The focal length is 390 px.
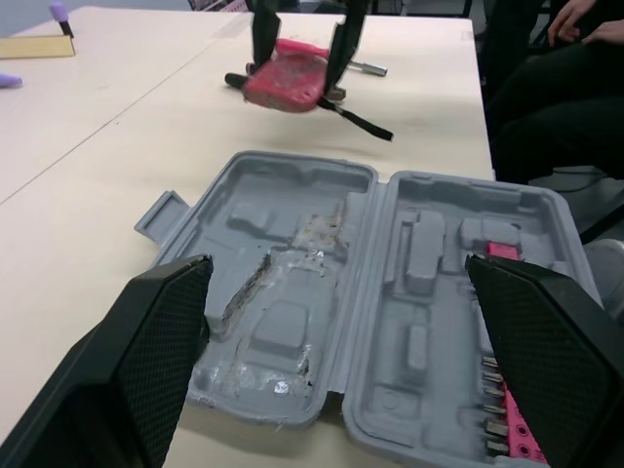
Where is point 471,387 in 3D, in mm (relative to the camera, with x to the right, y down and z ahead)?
(78, 72, 183)

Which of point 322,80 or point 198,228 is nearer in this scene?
point 198,228

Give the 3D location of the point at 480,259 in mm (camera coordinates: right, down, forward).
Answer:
(43, 6, 98)

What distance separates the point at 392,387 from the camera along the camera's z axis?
18.3 cm

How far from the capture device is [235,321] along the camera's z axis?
215 mm

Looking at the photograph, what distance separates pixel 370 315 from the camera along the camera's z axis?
204mm

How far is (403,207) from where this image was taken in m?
0.276

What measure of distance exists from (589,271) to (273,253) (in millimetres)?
186

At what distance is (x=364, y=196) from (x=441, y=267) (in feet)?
0.248

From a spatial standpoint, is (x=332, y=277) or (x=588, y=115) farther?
(x=588, y=115)

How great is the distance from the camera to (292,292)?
0.754ft

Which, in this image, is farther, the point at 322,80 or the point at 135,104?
the point at 135,104

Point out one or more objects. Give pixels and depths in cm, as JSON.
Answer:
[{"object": "red tape measure", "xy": [288, 82], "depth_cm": 29.7}]

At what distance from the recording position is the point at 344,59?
0.952ft

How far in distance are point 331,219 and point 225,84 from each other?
30.1 cm

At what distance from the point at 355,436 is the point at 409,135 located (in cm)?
29.4

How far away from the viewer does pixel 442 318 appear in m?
0.210

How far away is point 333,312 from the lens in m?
0.217
